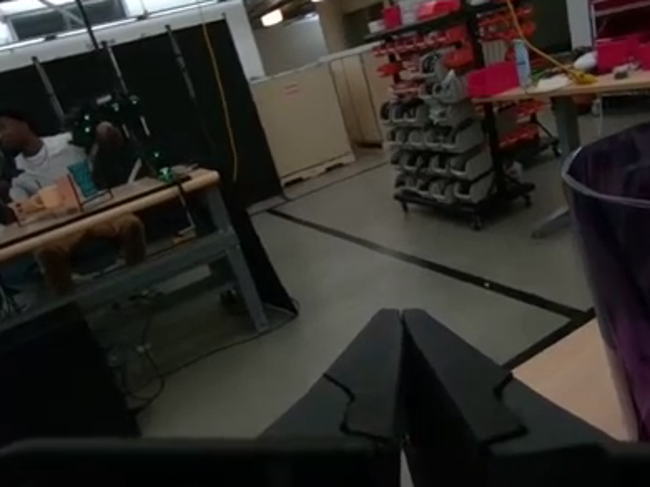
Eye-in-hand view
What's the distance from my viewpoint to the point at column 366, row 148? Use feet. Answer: 17.9 feet
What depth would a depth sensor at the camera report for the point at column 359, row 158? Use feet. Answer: 17.3 feet
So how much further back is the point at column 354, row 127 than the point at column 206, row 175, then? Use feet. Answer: 9.5 feet
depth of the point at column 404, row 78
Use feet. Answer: 10.7 feet
